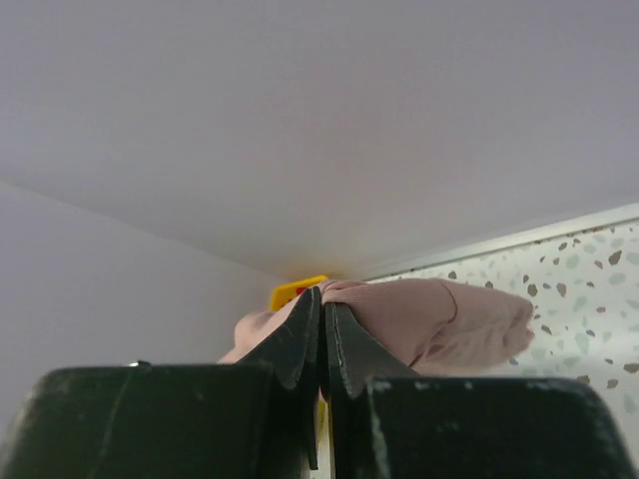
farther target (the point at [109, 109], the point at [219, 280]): The point at [219, 280].
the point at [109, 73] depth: 0.446 meters.
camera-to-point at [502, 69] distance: 0.352 meters.
